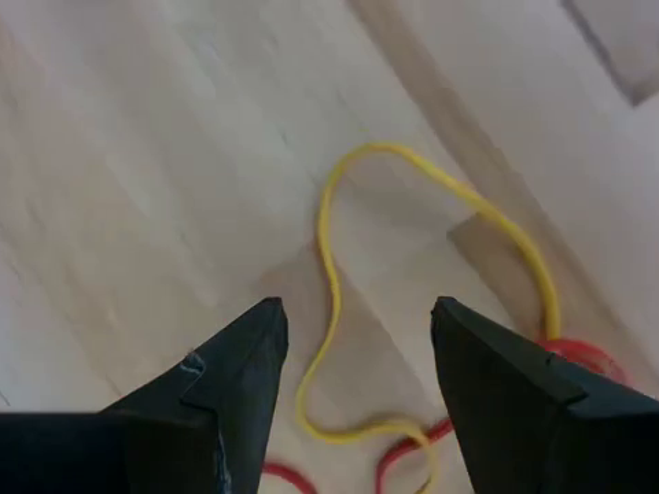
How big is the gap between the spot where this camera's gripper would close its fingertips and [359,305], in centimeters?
2.5

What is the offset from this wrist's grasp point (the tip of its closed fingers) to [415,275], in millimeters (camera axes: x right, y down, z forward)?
(16, -10, 21)

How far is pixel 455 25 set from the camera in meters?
0.119

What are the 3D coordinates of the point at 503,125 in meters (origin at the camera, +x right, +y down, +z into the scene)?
(0.047, -0.033, 0.121)

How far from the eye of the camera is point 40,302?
0.498ft

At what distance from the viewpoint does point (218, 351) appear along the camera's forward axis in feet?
0.245

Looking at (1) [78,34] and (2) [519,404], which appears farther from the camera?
(1) [78,34]

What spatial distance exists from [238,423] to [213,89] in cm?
10.1

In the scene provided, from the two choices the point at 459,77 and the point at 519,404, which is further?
the point at 459,77

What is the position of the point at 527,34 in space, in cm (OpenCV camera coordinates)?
(5.2, -5.6, 11.7)

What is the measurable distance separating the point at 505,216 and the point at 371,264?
0.130 ft

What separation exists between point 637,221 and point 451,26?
0.072m

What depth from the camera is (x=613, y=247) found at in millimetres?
120

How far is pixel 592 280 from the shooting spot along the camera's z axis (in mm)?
122

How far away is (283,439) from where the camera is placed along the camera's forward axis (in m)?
0.144

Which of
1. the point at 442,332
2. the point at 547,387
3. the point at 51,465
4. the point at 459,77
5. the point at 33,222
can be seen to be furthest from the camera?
the point at 33,222

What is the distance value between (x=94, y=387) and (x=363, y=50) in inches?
5.55

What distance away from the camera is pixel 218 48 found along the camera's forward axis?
13.0 cm

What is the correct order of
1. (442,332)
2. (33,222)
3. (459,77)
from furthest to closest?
(33,222) → (459,77) → (442,332)

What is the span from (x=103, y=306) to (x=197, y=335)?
3.4cm

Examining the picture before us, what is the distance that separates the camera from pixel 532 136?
0.120 m

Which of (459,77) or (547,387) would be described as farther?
(459,77)

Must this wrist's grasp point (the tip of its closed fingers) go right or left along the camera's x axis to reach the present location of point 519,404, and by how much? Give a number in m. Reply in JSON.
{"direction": "right", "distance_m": 0.021}

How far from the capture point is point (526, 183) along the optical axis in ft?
0.400

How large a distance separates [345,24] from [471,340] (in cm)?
9.2

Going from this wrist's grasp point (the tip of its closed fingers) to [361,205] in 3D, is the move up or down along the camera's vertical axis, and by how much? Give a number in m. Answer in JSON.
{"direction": "up", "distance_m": 0.030}

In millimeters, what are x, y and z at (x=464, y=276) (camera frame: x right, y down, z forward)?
(38, 8, 128)
